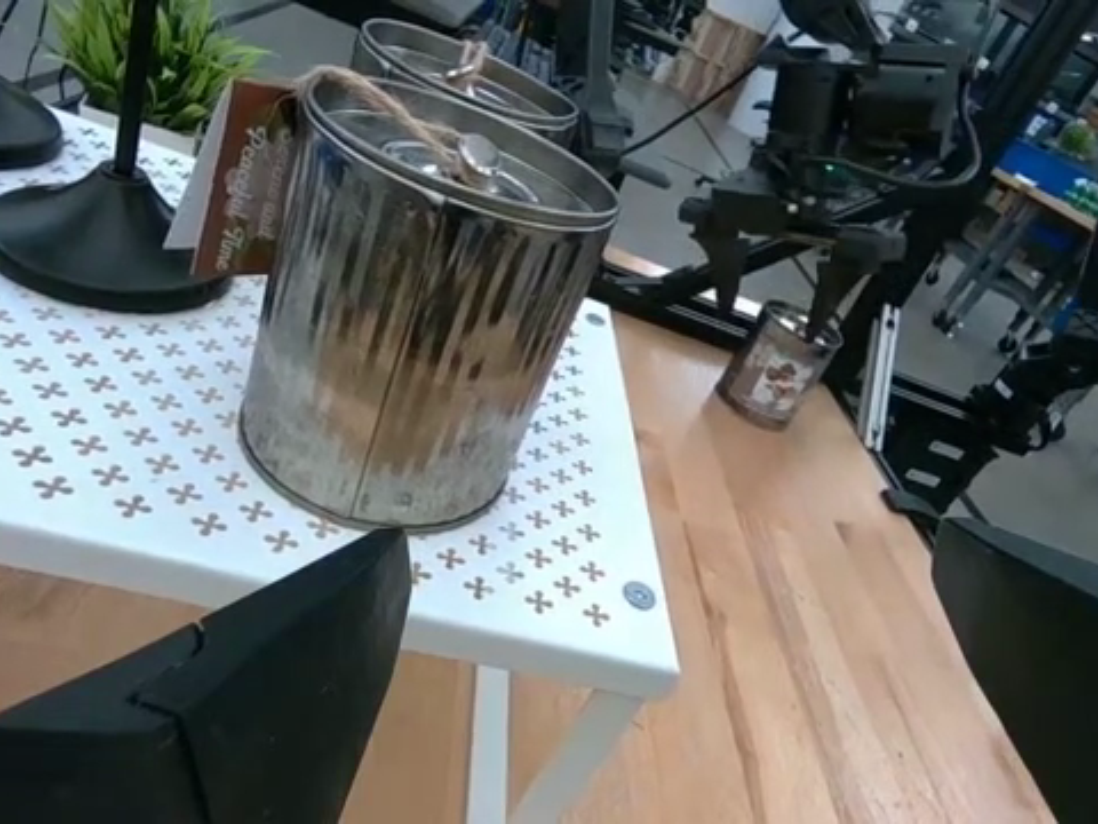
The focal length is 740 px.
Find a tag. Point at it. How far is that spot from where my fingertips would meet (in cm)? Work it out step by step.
Where the fingertips would meet: pixel (667, 550), depth ≈ 11.0 cm
Tag: pixel (229, 216), depth ≈ 17.6 cm
Forward = object depth - fingertip depth = 17.6 - 11.0 = 6.6 cm
Right of the fingertips ≈ -9.8 cm
Down from the fingertips ≈ -6.8 cm
Distance = sqrt(forward^2 + right^2 + down^2) = sqrt(6.6^2 + (-9.8)^2 + (-6.8)^2) = 13.6 cm
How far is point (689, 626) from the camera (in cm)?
41.5
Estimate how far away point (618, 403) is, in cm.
29.4
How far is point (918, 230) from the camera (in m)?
0.724
